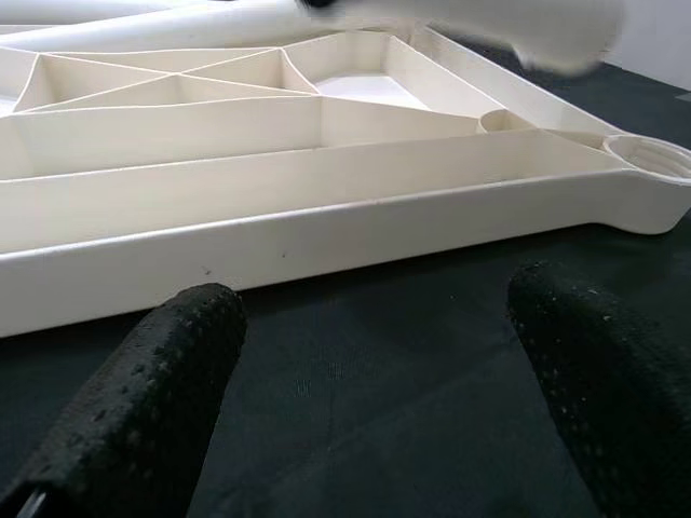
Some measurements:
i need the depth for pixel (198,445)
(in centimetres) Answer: Its depth is about 7.2 cm.
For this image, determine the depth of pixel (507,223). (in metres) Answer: Estimated at 0.214 m.
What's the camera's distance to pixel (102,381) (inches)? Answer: Its depth is about 2.4 in.
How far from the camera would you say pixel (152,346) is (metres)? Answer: I'd estimate 0.066 m.
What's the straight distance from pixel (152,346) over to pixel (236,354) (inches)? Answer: They're about 1.1 in apart.
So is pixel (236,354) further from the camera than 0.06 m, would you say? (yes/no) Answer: Yes
